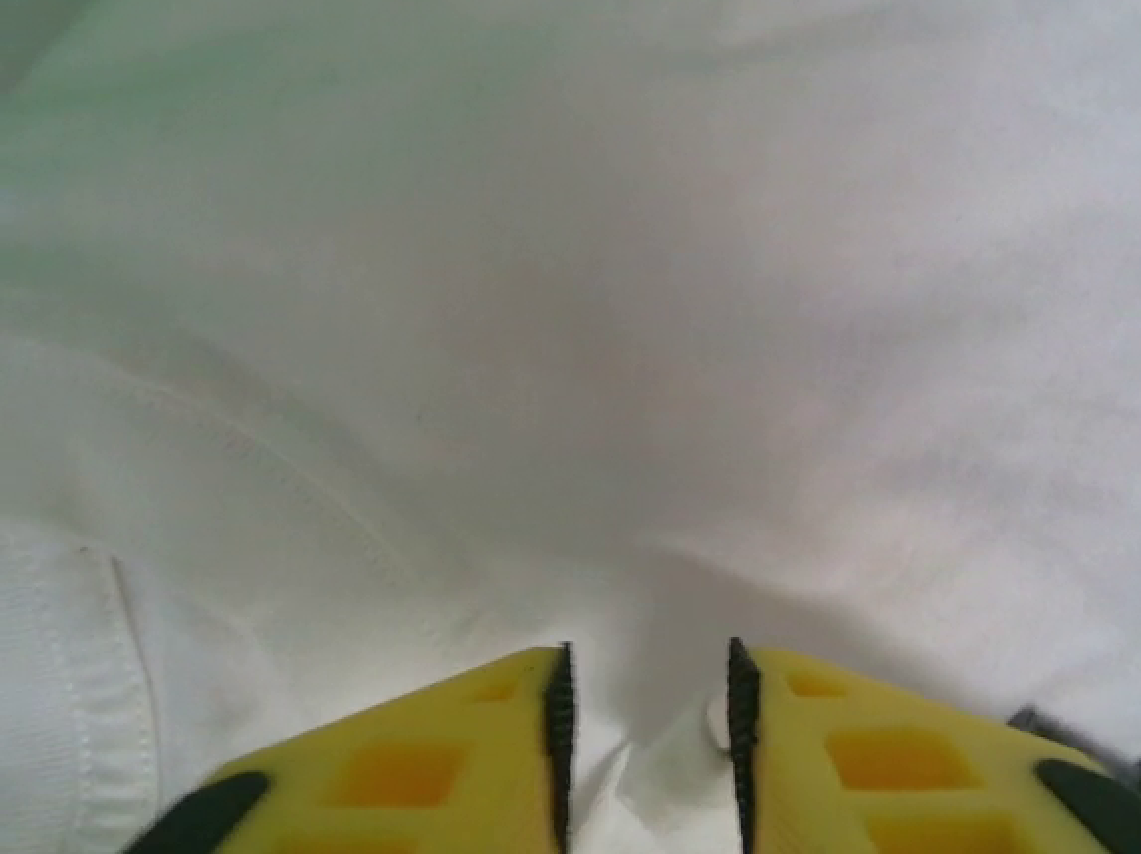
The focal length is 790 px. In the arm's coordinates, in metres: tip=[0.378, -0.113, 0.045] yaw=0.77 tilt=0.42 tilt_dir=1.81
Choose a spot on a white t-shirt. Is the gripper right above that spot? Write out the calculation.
White t-shirt: at (656, 277)
Going straight down, the gripper lands at: (615, 615)
Error right in the image: about 0.006 m
Error up in the image: about 0.050 m
Image right, in the arm's axes = (cos(yaw), sin(yaw)) = (cos(0.77), sin(0.77)) = (0.718, 0.696)
Image up, in the arm's axes = (-sin(yaw), cos(yaw)) = (-0.696, 0.718)
Move = error right * image right + error up * image up = 0.006 * (0.718, 0.696) + 0.050 * (-0.696, 0.718) = (-0.030, 0.040) m
New position = tip + move = (0.378, -0.113) + (-0.030, 0.040) = (0.348, -0.073) m
Distance to move = sqrt((-0.030)^2 + 0.040^2) = 0.050 m
Lined up (within 0.02 m)? 0.050 >= 0.02, so no
